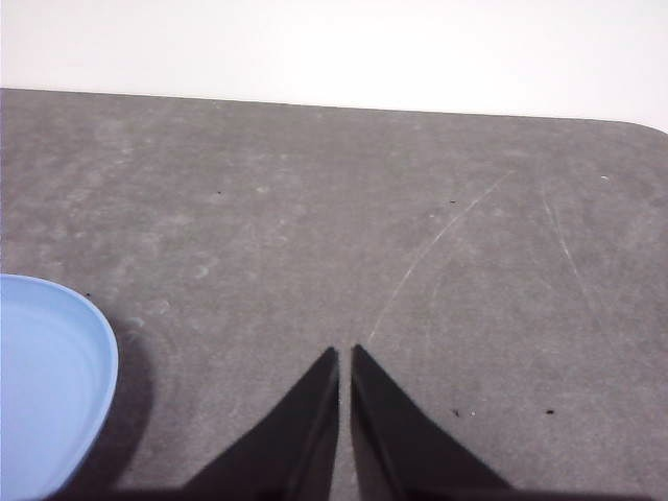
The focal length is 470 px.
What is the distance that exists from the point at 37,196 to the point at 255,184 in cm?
18.8

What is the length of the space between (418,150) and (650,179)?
0.269m

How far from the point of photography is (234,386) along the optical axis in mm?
259

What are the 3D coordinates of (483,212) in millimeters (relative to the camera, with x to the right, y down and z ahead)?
(135, -35, 451)

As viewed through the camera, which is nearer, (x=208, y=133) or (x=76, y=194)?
(x=76, y=194)

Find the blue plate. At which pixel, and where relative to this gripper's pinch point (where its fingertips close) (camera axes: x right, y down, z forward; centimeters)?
(47, 382), offset (-15.6, 4.0, 12.5)

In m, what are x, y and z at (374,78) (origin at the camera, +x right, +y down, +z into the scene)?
(0.045, -0.242, 0.670)

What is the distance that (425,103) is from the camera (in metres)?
0.692

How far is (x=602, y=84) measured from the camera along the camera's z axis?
686mm

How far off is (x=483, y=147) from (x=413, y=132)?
0.093 metres

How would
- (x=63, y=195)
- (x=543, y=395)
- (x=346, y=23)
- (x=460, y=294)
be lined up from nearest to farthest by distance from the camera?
(x=543, y=395) → (x=460, y=294) → (x=63, y=195) → (x=346, y=23)

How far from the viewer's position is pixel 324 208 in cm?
43.4

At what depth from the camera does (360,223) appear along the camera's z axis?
415mm

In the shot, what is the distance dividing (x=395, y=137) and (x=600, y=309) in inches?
13.50

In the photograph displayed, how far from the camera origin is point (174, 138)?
0.546 m

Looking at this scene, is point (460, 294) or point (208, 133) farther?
point (208, 133)

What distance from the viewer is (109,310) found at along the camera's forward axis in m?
0.302

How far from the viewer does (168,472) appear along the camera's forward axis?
216 mm
